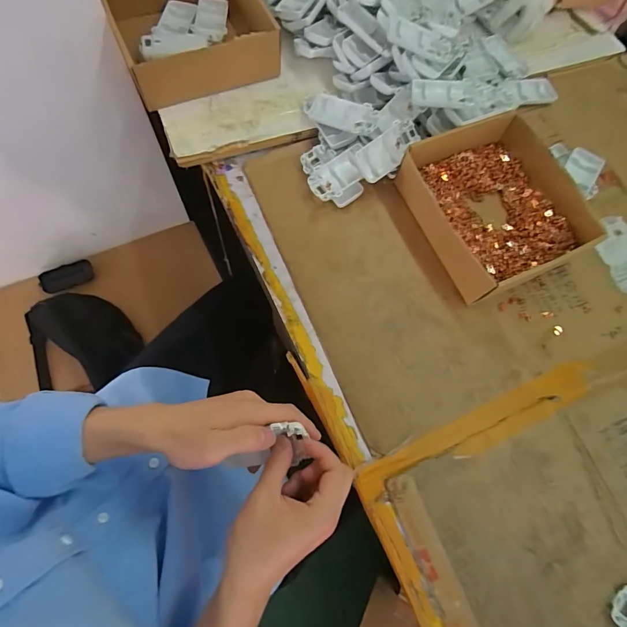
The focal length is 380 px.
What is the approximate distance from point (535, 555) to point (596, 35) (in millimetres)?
830

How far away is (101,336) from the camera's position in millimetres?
817

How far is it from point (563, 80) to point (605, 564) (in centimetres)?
70.1

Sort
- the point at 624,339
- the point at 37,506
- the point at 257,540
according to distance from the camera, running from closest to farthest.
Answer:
the point at 257,540, the point at 37,506, the point at 624,339

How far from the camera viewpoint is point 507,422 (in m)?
0.44

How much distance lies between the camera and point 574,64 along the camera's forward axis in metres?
0.66

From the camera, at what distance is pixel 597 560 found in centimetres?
40.0

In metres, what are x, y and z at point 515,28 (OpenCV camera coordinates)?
(0.329, -0.465, 0.620)

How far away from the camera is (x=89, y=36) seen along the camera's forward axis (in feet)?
1.58

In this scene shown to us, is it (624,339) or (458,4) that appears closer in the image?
(624,339)

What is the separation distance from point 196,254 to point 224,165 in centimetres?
39.5

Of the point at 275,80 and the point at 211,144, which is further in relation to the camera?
the point at 275,80

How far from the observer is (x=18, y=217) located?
673mm

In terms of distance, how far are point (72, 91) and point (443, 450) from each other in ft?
2.26

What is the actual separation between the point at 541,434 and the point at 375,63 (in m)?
0.53

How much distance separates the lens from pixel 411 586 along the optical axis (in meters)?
0.39

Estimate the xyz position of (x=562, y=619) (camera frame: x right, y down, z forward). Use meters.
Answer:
(0.250, 0.307, 0.382)

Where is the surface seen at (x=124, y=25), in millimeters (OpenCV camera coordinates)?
(-284, -433, 571)

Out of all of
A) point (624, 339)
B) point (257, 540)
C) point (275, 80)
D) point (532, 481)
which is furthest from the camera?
point (275, 80)

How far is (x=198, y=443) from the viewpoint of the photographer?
1.044 ft

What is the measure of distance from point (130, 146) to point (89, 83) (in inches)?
4.97

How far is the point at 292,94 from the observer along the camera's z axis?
56.8 centimetres

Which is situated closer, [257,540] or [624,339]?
[257,540]
